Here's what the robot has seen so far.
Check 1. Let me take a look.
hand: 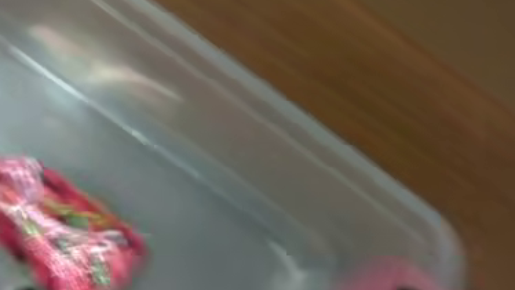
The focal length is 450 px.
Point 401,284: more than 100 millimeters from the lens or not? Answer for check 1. yes
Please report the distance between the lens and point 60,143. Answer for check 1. 262 millimeters, roughly.
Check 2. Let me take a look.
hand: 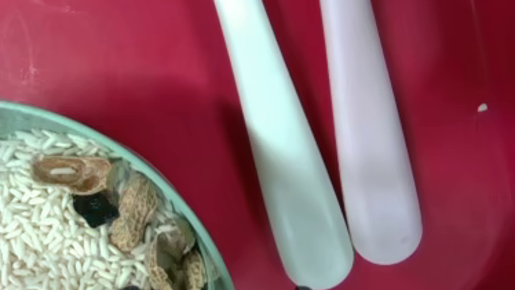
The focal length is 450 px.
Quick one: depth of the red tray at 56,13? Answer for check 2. 129 millimeters, roughly.
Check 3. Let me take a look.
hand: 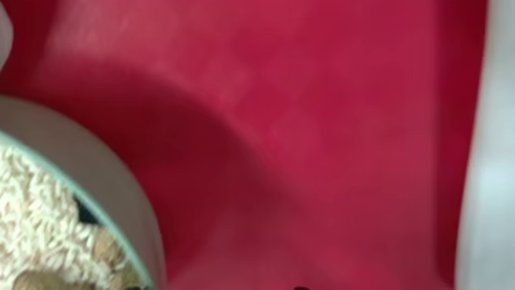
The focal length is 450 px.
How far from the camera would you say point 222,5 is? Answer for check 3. It's about 117 millimeters away.
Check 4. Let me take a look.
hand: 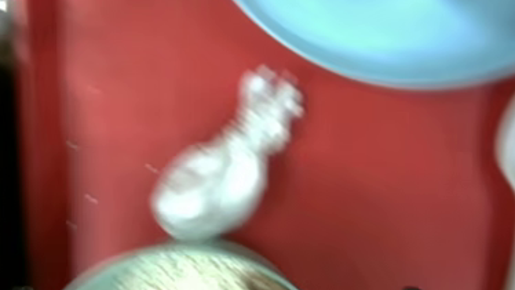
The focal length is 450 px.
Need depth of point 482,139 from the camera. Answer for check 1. About 410 millimeters from the camera.
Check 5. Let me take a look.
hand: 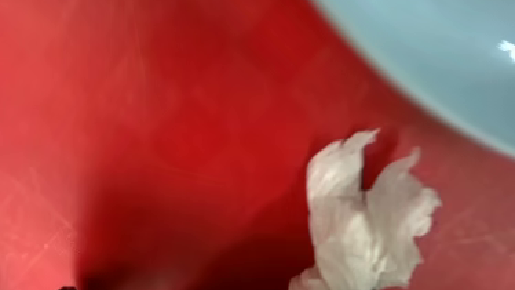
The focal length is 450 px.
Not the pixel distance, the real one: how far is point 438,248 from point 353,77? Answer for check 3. roughly 59 millimeters
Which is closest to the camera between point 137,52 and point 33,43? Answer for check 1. Point 137,52 is the nearer one.
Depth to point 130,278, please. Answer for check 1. That's 248 millimeters.
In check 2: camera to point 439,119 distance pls 140 millimeters.
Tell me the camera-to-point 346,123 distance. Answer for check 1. About 359 millimeters from the camera.
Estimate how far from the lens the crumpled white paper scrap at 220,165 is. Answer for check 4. The crumpled white paper scrap at 220,165 sits about 179 millimeters away.
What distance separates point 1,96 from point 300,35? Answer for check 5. Best guess: 57 millimeters.
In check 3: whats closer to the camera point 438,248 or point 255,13 Point 255,13 is closer.
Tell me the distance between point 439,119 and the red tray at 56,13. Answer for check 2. Approximately 120 millimeters.
